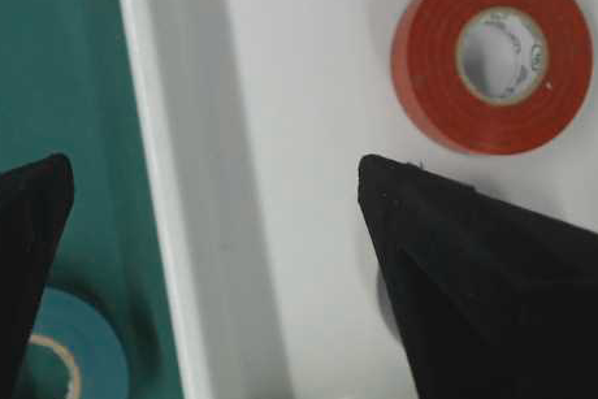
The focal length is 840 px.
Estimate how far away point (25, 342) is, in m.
0.139
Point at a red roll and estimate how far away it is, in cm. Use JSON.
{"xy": [505, 0], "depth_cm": 31.2}
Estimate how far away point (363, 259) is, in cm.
32.4
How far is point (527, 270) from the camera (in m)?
0.094
